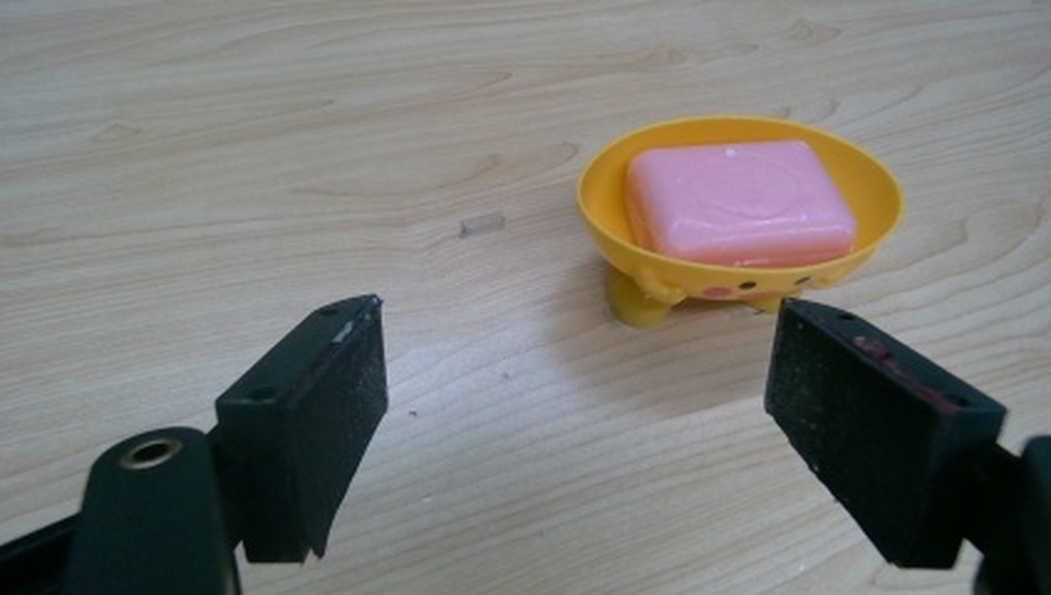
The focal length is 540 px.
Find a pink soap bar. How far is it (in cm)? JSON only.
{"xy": [734, 204], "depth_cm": 19.5}
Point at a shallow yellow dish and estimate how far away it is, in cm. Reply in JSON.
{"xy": [655, 278], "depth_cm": 19.0}
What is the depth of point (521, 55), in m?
0.316
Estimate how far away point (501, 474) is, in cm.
19.3
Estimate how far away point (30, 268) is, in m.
0.218
